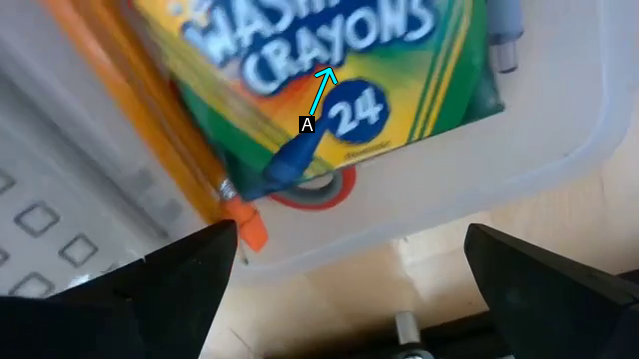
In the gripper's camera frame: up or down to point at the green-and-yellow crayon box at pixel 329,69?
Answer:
up
